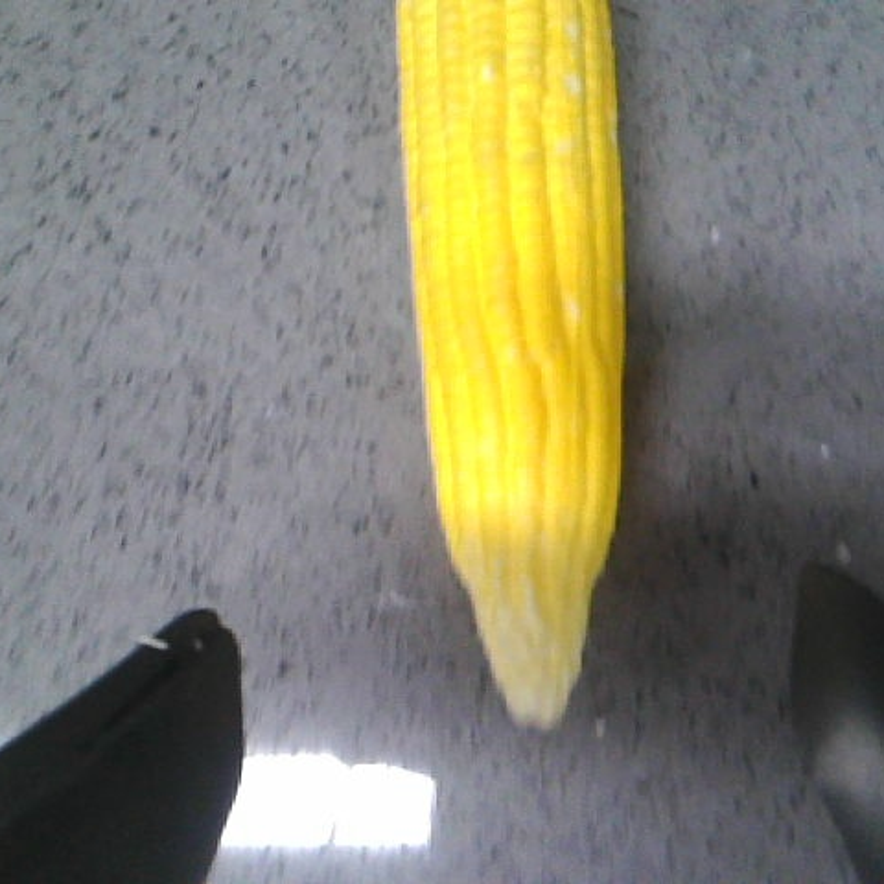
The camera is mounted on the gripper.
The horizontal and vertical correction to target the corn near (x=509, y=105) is 0.3 cm to the left and 6.6 cm up.
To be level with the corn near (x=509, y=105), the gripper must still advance 10.7 cm.
